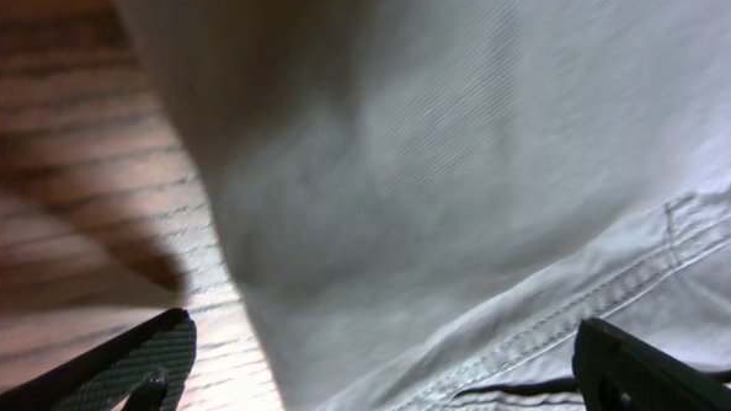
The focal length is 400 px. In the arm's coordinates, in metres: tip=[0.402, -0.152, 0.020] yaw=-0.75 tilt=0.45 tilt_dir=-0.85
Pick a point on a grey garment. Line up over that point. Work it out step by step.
Grey garment: at (443, 119)
Going straight down, the gripper lands at: (344, 268)
Error right in the image ≈ 0.027 m
Error up in the image ≈ 0.041 m
Image right, in the arm's axes = (cos(yaw), sin(yaw)) = (cos(-0.75), sin(-0.75)) = (0.732, -0.682)
Image up, in the arm's axes = (-sin(yaw), cos(yaw)) = (0.682, 0.732)
Move = error right × image right + error up × image up = 0.027 × (0.732, -0.682) + 0.041 × (0.682, 0.732) = (0.048, 0.012) m
Goal = tip + move = (0.402, -0.152) + (0.048, 0.012) = (0.450, -0.140) m
Distance to move = √(0.048² + 0.012²) = 0.049 m
Lined up before moving (within 0.02 m)? 0.049 ≥ 0.02, so no
